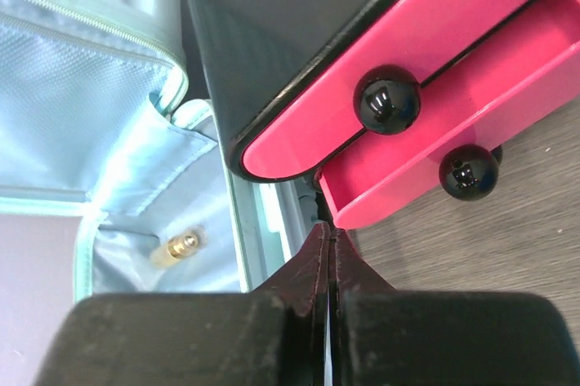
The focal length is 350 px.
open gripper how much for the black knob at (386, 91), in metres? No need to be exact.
~0.03 metres

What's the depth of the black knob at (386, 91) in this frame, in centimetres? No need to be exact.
~15 centimetres

